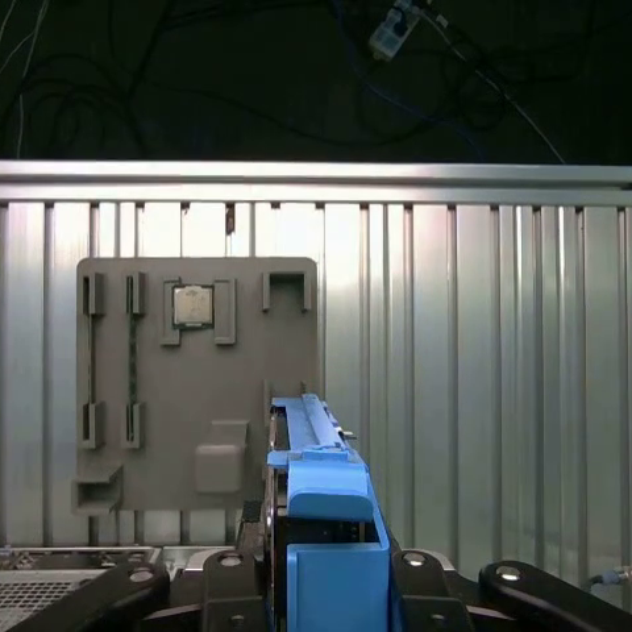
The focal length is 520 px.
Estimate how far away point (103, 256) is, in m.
0.46
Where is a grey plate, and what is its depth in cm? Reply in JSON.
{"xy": [161, 408], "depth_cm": 44.8}
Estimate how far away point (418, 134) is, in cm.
133.2
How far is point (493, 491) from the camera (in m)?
0.47
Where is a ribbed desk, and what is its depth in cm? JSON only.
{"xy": [497, 369], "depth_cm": 47.2}
